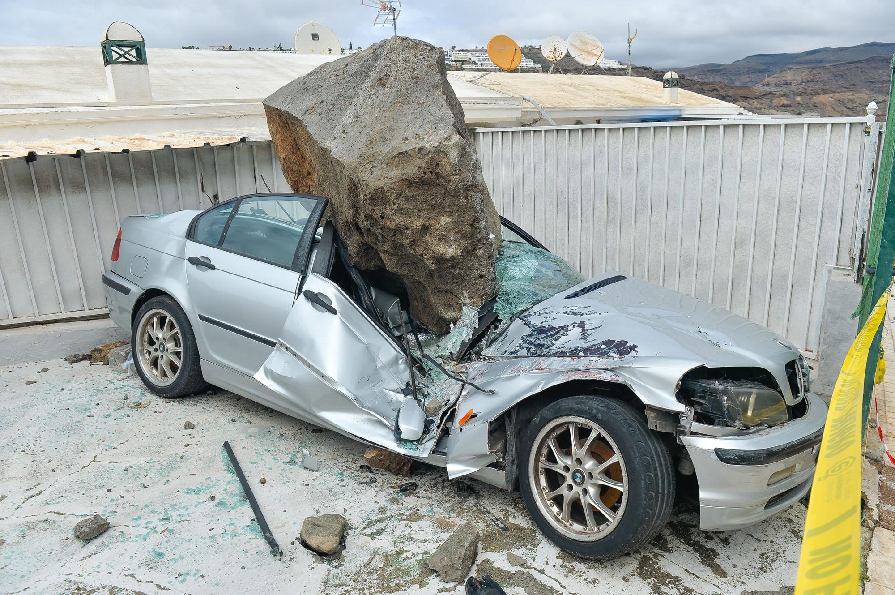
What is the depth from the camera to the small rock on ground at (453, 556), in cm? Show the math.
Opposite edges: (478, 534), (440, 575)
Actual span across the view ≈ 25.6 cm
Span in pixels = √((478 − 440)² + (575 − 534)²) = 56 px
Focal length ≈ 600 px
Depth = focal length × actual span ÷ span in pixels = 600 × 25.6 ÷ 56 = 274.3 cm
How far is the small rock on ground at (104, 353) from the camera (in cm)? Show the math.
Opposite edges: (91, 356), (128, 343)
Actual span across the view ≈ 36.4 cm
Span in pixels = √((128 − 91)² + (356 − 343)²) = 39 px
Depth = focal length × actual span ÷ span in pixels = 600 × 36.4 ÷ 39 = 560.0 cm
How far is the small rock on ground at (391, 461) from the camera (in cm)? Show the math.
Opposite edges: (364, 453), (410, 468)
Actual span across the view ≈ 28.4 cm
Span in pixels = √((410 − 364)² + (468 − 453)²) = 48 px
Depth = focal length × actual span ÷ span in pixels = 600 × 28.4 ÷ 48 = 355.0 cm
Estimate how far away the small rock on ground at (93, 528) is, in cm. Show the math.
Opposite edges: (74, 535), (106, 520)
Actual span across the view ≈ 17.8 cm
Span in pixels = √((106 − 74)² + (535 − 520)²) = 35 px
Depth = focal length × actual span ÷ span in pixels = 600 × 17.8 ÷ 35 = 305.1 cm
